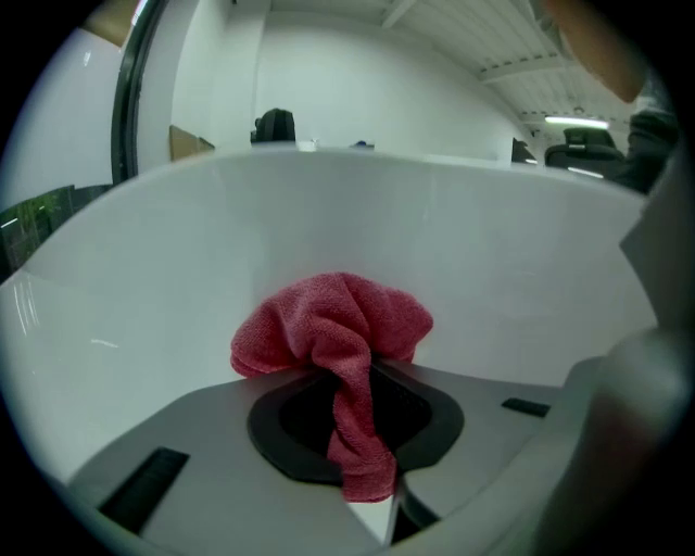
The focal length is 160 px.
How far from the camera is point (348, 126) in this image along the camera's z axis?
1240 millimetres

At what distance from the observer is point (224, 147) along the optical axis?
2.932ft

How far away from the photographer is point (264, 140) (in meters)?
0.846

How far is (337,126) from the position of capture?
1218 millimetres

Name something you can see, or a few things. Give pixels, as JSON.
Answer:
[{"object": "red cloth", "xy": [331, 326]}, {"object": "tub wall", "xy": [488, 262]}]

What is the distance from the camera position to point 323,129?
119.6 cm
